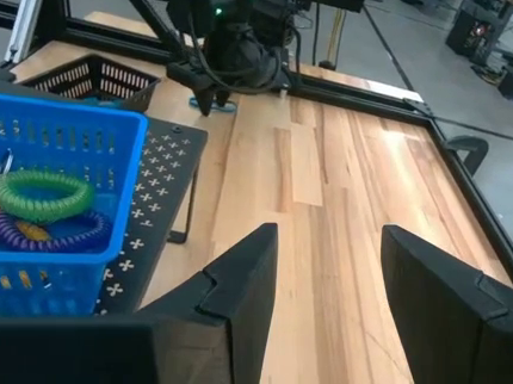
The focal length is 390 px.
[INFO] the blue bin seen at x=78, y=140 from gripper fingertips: 19.0 centimeters
